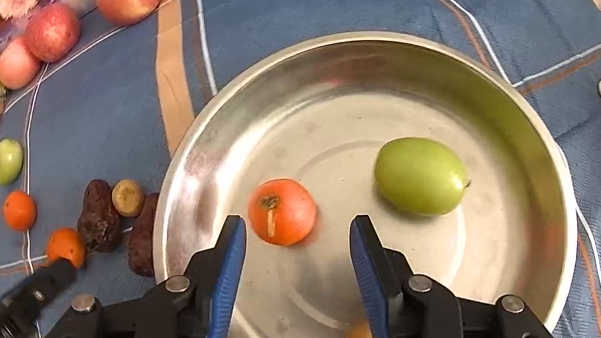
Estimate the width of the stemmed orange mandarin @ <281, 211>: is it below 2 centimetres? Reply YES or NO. NO
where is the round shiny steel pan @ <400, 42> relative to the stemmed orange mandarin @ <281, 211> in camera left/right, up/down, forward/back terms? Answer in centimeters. right 7.3, then up 9.7, then forward 2.5
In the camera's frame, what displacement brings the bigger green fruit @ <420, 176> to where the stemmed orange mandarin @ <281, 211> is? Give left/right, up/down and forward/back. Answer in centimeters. left 7.1, then down 1.8, then forward 0.4
